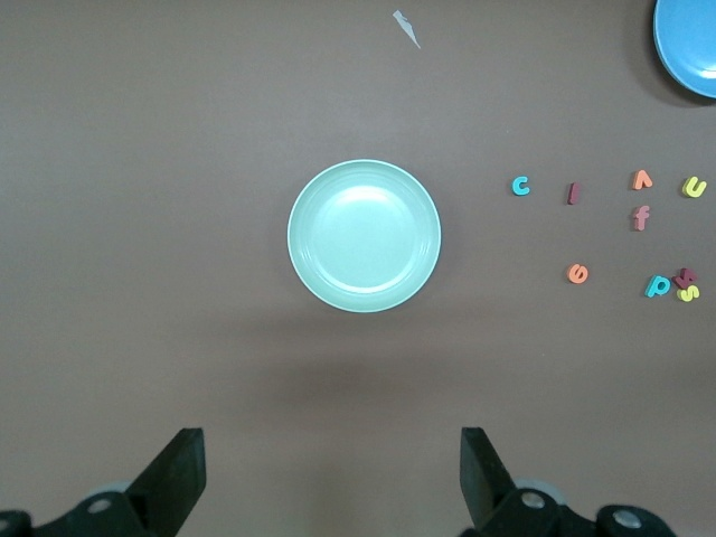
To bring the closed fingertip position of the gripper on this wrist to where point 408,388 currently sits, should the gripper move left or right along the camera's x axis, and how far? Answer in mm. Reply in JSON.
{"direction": "right", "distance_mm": 77}

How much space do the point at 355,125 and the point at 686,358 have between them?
0.568 metres

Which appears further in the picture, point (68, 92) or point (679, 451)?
point (679, 451)

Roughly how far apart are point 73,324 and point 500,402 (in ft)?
2.000

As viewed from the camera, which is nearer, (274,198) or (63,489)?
(274,198)

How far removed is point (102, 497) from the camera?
0.104 metres

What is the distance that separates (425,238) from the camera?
568 mm

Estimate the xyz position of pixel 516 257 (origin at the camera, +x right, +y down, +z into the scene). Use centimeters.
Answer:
(21.1, -2.1, 59.0)

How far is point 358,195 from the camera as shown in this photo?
568 mm

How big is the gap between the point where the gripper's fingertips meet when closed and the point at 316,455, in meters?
0.508

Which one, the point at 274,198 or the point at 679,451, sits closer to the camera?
the point at 274,198

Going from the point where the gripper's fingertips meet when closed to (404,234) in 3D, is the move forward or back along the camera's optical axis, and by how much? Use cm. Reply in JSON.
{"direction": "forward", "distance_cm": 41.2}

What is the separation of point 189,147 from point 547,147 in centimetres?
47.1

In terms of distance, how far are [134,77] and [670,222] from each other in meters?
0.736

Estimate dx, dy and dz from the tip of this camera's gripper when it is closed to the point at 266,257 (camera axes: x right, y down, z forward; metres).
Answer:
(-0.117, -0.083, 0.422)

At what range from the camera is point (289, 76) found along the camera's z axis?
0.553 meters

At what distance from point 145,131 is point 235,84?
132mm

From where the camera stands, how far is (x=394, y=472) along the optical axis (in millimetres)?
631

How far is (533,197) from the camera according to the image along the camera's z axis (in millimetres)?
579

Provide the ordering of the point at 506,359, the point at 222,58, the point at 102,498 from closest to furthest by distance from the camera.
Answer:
1. the point at 102,498
2. the point at 222,58
3. the point at 506,359

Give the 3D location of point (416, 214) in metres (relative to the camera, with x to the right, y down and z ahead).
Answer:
(0.072, -0.077, 0.567)

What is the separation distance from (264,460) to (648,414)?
1.840 ft

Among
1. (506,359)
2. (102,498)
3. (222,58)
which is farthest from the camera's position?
(506,359)

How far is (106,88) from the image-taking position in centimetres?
55.3

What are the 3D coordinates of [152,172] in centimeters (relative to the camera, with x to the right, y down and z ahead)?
(-27.5, -13.3, 56.9)

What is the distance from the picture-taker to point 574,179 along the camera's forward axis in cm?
57.6

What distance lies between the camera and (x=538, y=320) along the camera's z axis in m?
0.602
